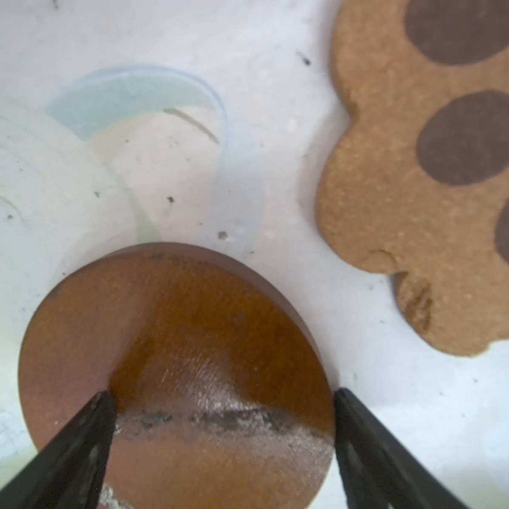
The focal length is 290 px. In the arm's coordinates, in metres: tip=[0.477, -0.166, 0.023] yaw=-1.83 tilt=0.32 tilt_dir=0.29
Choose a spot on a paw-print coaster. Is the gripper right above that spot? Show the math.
Paw-print coaster: at (479, 197)
Going straight down, the gripper lands at: (221, 410)
Error right in the image ≈ 0.067 m
Error up in the image ≈ 0.065 m
Image right, in the arm's axes = (cos(yaw), sin(yaw)) = (cos(-1.83), sin(-1.83)) = (-0.256, -0.967)
Image up, in the arm's axes = (-sin(yaw), cos(yaw)) = (0.967, -0.256)
Move = error right × image right + error up × image up = 0.067 × (-0.256, -0.967) + 0.065 × (0.967, -0.256) = (0.046, -0.081) m
Goal = tip + move = (0.477, -0.166) + (0.046, -0.081) = (0.523, -0.247) m
Distance to move = √(0.046² + (-0.081)²) = 0.093 m
Lined up (within 0.02 m)? 0.093 ≥ 0.02, so no
